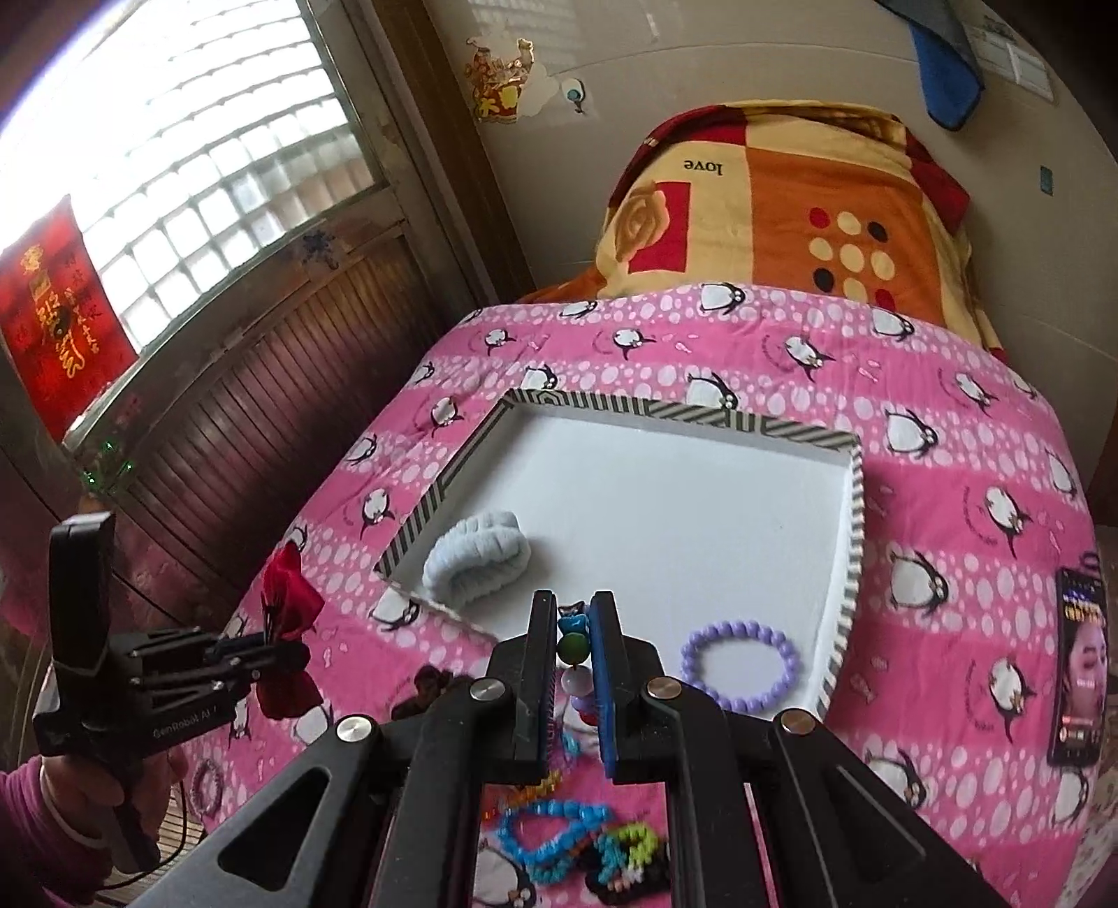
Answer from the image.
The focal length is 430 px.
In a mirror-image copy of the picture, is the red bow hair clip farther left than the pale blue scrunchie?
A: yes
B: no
B
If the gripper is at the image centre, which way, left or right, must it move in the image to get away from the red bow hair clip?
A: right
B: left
A
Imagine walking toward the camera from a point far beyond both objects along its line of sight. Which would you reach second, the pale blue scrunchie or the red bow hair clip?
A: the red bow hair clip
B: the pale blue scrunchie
A
